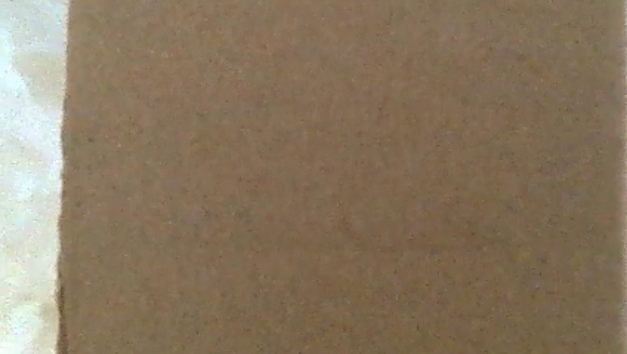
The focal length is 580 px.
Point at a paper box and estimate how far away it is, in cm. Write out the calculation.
Position in the image: (345, 177)
Endpoints: (64, 176), (624, 176)
Size in pixels = 624 - 64 = 560 px
Real size ≈ 5.3 cm
Distance = focal length × real size / size in pixels = 580 × 5.3 / 560 = 5.5 cm
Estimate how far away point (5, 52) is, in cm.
16.2
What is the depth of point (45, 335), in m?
0.19
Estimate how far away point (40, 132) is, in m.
0.17
